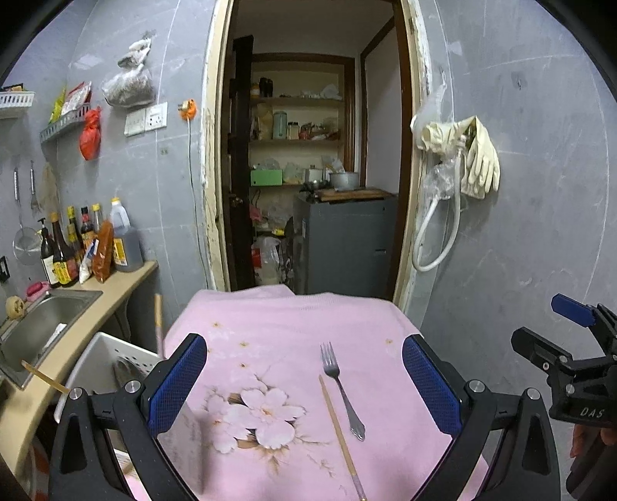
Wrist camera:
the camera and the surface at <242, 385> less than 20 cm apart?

no

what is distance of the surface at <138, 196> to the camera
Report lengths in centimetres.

about 63.2 cm

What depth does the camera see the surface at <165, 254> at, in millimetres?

about 728 mm

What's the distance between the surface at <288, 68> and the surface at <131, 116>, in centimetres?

about 162.1 cm

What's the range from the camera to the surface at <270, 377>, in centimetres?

about 33.7 cm

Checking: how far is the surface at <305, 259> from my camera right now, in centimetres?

about 122.2 cm

